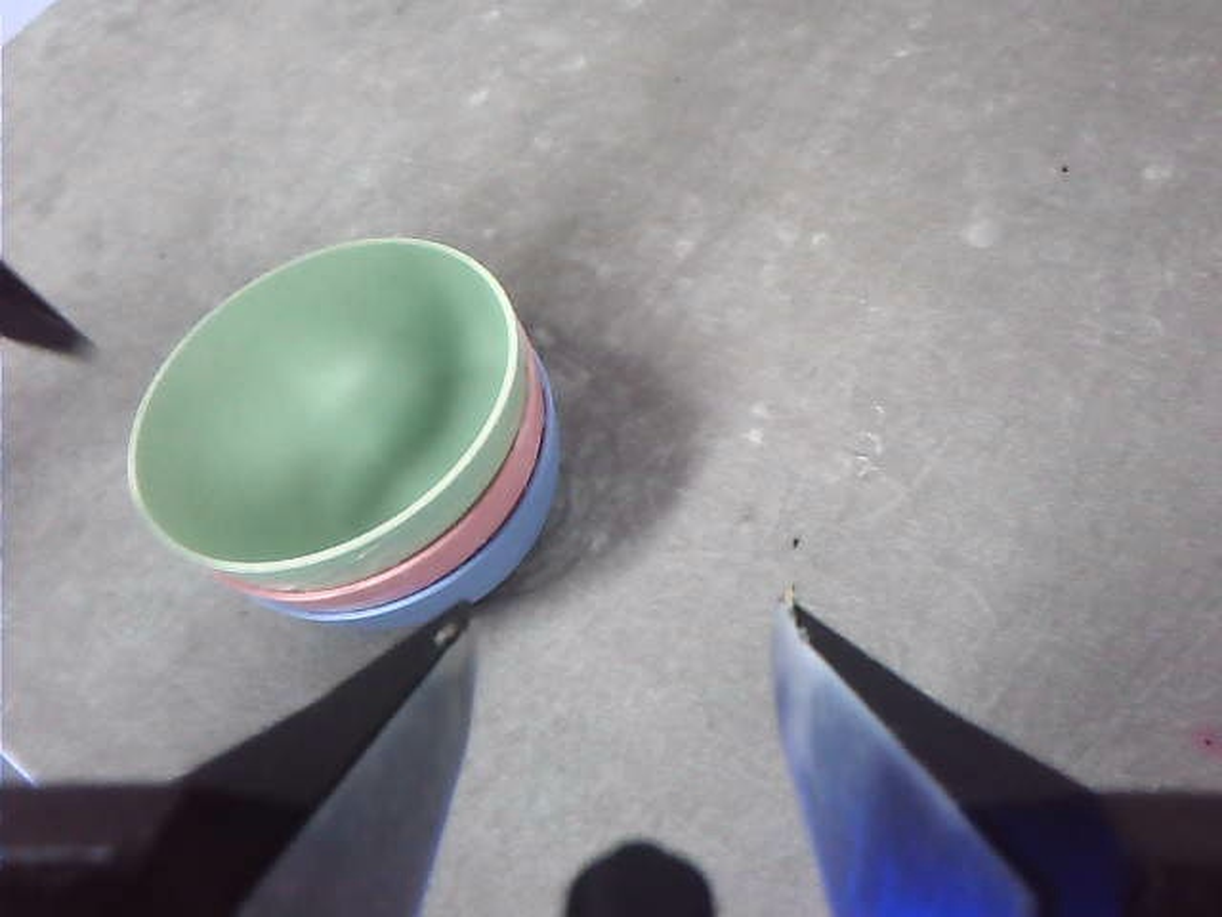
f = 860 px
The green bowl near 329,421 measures 14.6 cm across.
